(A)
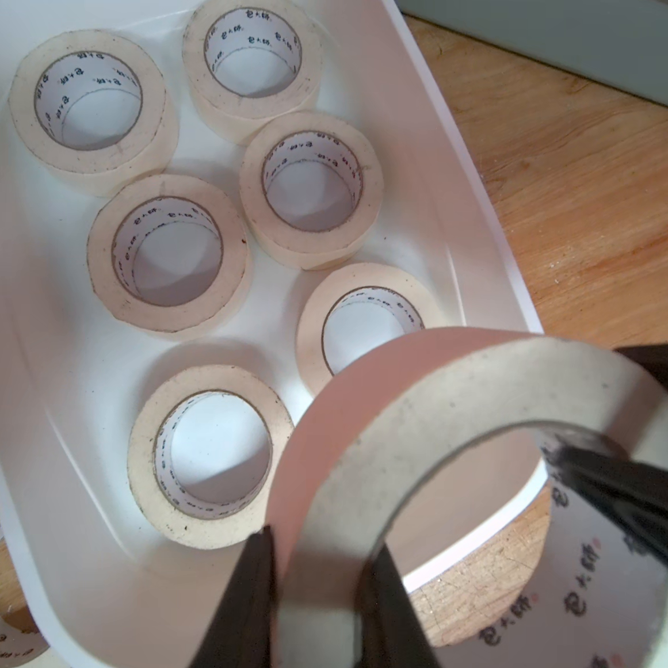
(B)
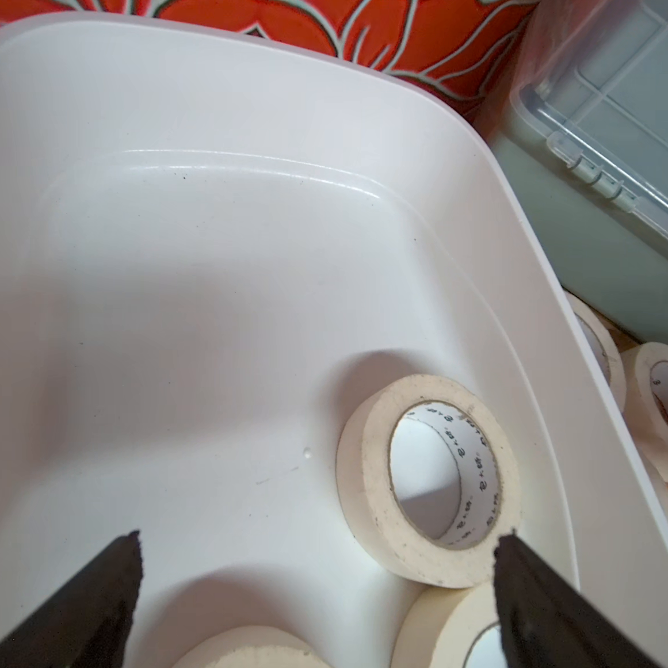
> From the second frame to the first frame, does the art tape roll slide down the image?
No.
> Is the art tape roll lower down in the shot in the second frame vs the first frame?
Yes.
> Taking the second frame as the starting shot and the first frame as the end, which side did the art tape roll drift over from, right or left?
Right.
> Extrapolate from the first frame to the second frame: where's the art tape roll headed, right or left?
Right.
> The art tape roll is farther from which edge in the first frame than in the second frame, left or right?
Right.
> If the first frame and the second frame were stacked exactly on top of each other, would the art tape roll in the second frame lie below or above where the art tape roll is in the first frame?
Below.
